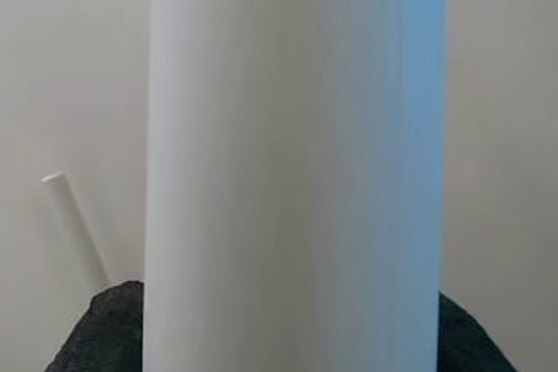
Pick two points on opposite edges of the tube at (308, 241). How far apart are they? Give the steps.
Real span ≈ 3.1 cm
Endpoints: (146, 239), (440, 244)
Span in the image = √((440 − 146)² + (244 − 239)²) = 294 px
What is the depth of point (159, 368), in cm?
6.3
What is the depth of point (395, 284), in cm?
6.0
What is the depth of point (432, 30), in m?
0.06
